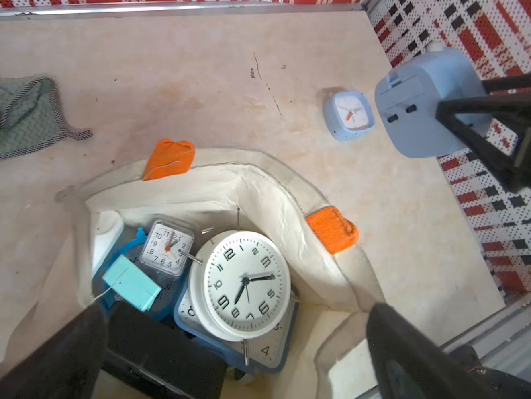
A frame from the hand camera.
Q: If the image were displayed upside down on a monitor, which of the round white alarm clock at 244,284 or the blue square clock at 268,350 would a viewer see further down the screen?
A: the round white alarm clock
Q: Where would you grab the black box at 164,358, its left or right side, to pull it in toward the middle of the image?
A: right
